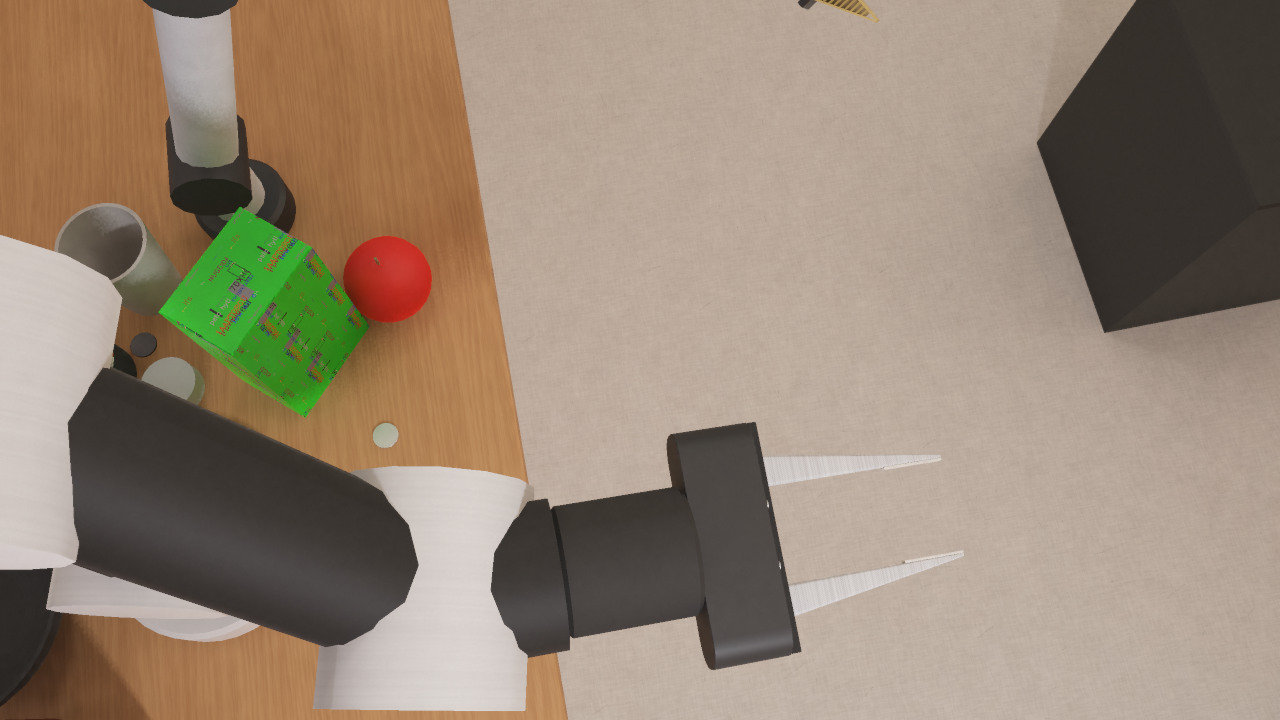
Question: Can you tell how far the cup @ [116, 250] is from the camera?
Answer: 0.86 m

Question: How far is the box @ [268, 311] from me, looking through this camera?
Answer: 0.72 m

Question: Ranking point [496, 510] and the coin @ [143, 345] by distance from the camera, which comes out farther?
Answer: The coin @ [143, 345]

Question: What distance separates point [629, 197] from the camera?
Answer: 1.94 m

Question: What's the distance from my viewpoint to point [830, 120]?
Answer: 1.99 m

Question: Is point [35, 577] nearer to the camera than point [798, 7], or the other way round?
Answer: Point [35, 577]

